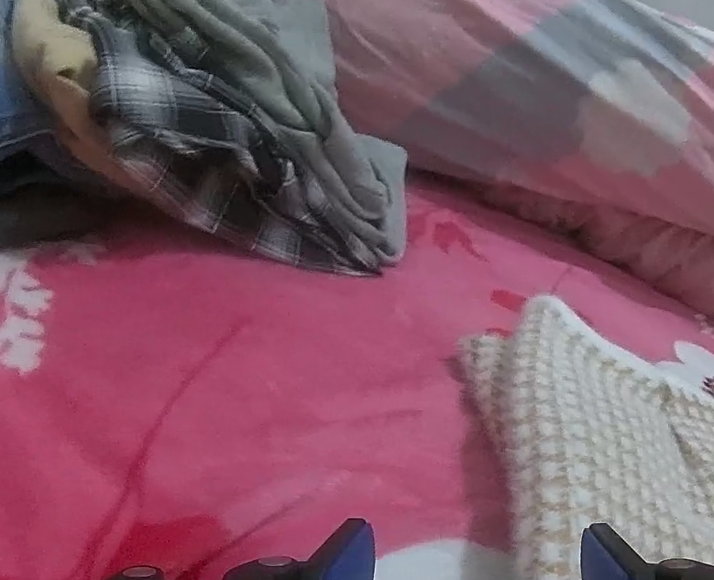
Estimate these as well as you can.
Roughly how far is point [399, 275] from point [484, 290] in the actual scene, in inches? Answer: About 3.5 in, straight-line.
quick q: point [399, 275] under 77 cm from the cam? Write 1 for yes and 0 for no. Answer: 1
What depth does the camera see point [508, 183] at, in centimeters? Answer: Roughly 64.3 cm.
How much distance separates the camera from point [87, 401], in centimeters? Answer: That's 21.0 cm.
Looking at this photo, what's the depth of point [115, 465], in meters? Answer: Maybe 0.192 m.
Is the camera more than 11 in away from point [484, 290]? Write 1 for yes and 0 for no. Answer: 1
